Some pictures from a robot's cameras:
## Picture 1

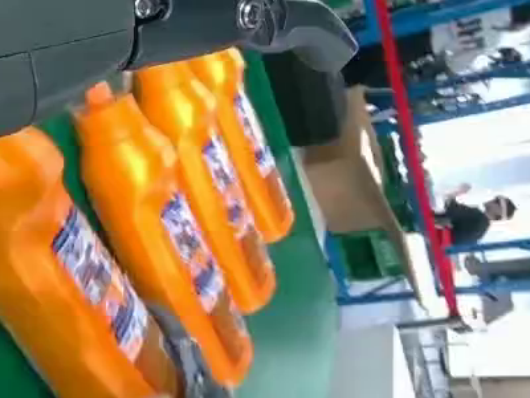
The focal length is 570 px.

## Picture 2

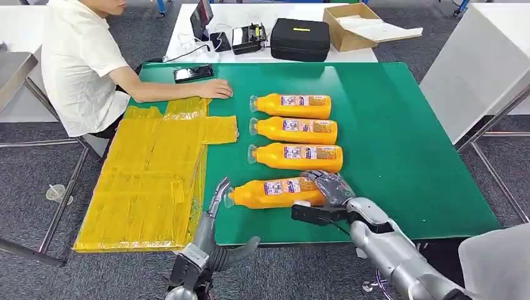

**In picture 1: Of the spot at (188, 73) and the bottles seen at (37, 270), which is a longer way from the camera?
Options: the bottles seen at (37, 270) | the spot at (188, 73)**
the spot at (188, 73)

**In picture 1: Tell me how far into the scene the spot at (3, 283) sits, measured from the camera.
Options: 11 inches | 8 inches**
11 inches

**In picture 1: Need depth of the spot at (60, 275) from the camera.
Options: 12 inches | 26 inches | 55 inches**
12 inches

